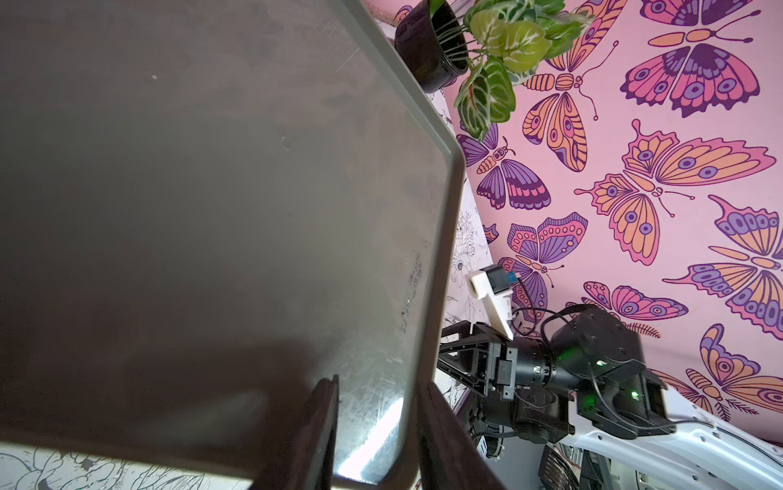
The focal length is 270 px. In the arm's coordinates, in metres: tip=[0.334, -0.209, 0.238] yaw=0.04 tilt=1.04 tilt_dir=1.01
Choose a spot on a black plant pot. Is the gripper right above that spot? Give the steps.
Black plant pot: pixel (417, 45)
Where the gripper would land: (343, 387)
Error right in the image ≈ 0.127 m
Error up in the image ≈ 0.325 m
Image right, in the arm's axes = (cos(yaw), sin(yaw)) = (cos(0.04), sin(0.04)) = (0.999, 0.040)
Image up, in the arm's axes = (-sin(yaw), cos(yaw)) = (-0.040, 0.999)
Move = error right * image right + error up * image up = 0.127 * (0.999, 0.040) + 0.325 * (-0.040, 0.999) = (0.114, 0.330) m
Goal = tip + move = (0.334, -0.209) + (0.114, 0.330) = (0.448, 0.121) m
Length of the move = sqrt(0.114^2 + 0.330^2) = 0.349 m
Lined up (within 0.02 m)? 0.349 >= 0.02, so no
